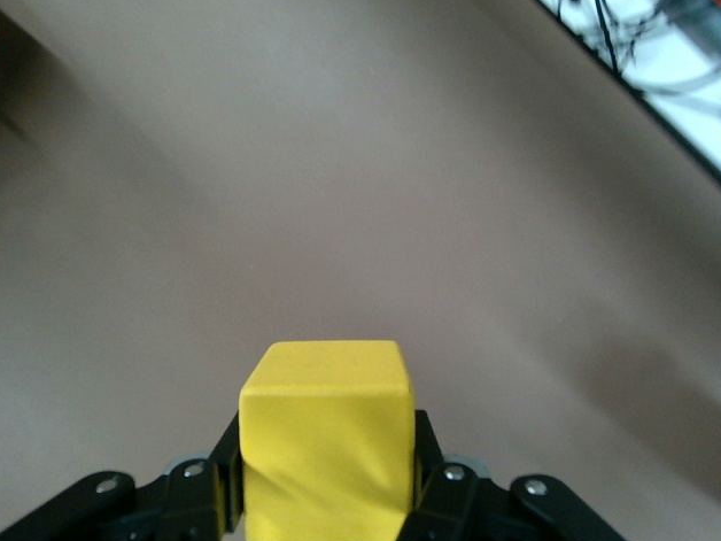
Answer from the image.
Depth comparison between the spot at (198, 194) and the spot at (373, 460): which is farther?
A: the spot at (198, 194)
B: the spot at (373, 460)
A
Depth comparison between the spot at (598, 231) and the block at (325, 420): which is farther?
A: the spot at (598, 231)
B: the block at (325, 420)
A
Depth comparison between the spot at (175, 525) and the spot at (540, 67): which is farther?
A: the spot at (540, 67)
B: the spot at (175, 525)
A
Measure how far the spot at (116, 49) and the block at (325, 420) are from each other.
A: 54 centimeters
B: 100 centimeters
A
What's the as-the-crow-flies distance from the spot at (373, 460) to the spot at (540, 67)?
A: 101 centimeters
B: 47 centimeters
B
What is the depth value of the spot at (116, 49)?
A: 20 centimeters
B: 31 centimeters
C: 50 centimeters
D: 13 centimeters
C
